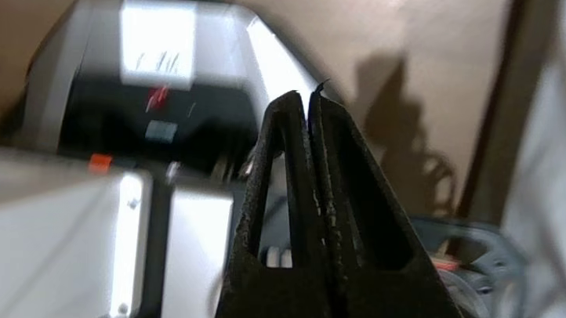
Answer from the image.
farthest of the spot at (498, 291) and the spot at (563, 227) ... the spot at (563, 227)
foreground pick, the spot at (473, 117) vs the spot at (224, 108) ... the spot at (224, 108)
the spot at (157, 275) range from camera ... 45 centimetres
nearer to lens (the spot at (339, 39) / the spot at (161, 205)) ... the spot at (161, 205)
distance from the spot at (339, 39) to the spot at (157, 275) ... 53 centimetres
